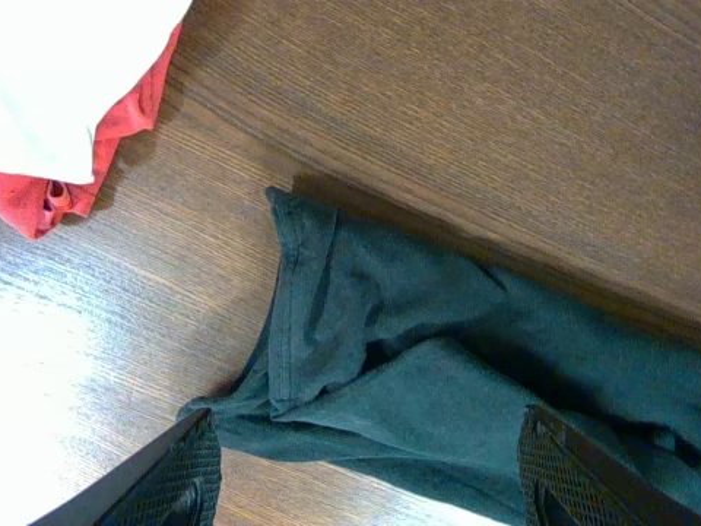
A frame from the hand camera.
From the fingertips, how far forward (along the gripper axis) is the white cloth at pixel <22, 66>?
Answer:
7.2 inches
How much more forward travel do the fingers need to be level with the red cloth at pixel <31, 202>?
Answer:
7.2 inches
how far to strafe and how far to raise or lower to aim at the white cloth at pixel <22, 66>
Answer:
Left: 6.8 inches, up: 2.3 inches
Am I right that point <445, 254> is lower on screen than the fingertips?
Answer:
No
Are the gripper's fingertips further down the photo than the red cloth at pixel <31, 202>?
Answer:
Yes
